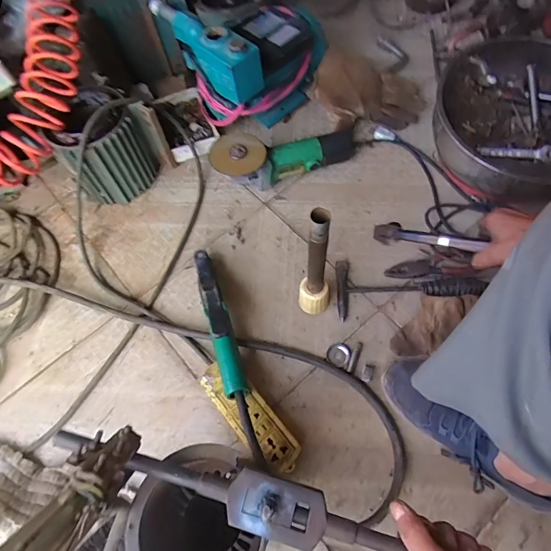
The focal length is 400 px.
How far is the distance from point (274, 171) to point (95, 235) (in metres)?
0.363

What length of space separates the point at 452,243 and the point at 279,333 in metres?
0.298

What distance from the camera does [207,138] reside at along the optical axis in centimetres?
81.0

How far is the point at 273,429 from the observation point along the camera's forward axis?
57.0cm

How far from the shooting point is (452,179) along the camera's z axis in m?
0.748

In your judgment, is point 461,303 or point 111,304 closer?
point 461,303

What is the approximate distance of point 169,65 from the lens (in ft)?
3.033

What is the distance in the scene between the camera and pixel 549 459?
380 mm

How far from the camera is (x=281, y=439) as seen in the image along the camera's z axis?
562 millimetres

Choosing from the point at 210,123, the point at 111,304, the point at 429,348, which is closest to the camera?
the point at 429,348

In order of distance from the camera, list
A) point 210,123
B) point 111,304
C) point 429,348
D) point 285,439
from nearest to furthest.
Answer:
point 285,439 → point 429,348 → point 111,304 → point 210,123

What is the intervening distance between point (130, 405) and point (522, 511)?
56.9 cm

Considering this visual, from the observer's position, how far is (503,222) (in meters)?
0.503

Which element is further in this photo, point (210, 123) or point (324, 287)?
point (210, 123)

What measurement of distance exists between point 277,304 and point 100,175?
0.391 metres

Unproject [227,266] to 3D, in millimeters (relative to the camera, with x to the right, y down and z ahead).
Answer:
(-87, -16, 722)

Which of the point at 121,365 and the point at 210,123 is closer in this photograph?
the point at 121,365

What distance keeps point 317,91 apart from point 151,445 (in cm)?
71.3

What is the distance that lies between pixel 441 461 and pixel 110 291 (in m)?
0.592

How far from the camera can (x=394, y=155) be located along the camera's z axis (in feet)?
2.632

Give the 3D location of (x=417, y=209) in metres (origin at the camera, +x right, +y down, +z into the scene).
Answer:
(0.263, -0.122, 0.742)

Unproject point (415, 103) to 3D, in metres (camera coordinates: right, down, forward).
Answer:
(0.294, -0.360, 0.838)

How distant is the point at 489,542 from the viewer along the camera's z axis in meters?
0.527
